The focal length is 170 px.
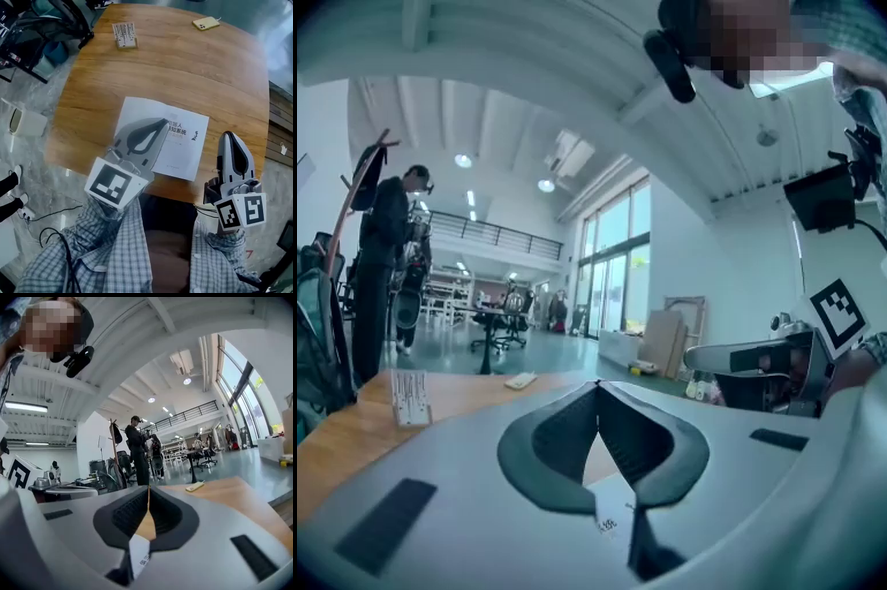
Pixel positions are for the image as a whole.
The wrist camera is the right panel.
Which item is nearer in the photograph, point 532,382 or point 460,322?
point 532,382

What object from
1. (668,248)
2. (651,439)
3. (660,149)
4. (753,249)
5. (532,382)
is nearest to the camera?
(651,439)

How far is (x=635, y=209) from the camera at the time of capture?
4.218 meters

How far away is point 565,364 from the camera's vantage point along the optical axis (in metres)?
2.502

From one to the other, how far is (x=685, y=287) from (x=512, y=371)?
2.749 metres

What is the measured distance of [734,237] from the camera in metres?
2.043

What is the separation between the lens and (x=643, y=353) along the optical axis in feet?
9.087

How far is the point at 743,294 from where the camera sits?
1.881 metres

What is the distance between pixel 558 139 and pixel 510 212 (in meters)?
2.889

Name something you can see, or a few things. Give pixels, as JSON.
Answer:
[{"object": "person", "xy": [378, 267]}]

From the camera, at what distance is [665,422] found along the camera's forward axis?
0.059m

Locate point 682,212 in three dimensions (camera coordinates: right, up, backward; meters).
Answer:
(1.647, 1.508, -2.809)

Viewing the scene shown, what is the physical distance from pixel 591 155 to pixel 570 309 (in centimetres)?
467.6

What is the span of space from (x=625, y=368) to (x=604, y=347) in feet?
2.535

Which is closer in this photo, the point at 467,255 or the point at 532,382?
the point at 532,382

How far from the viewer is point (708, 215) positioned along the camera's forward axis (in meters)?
2.221

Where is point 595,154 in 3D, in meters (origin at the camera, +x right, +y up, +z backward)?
(0.105, 3.874, -4.024)

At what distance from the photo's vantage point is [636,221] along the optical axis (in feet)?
13.520
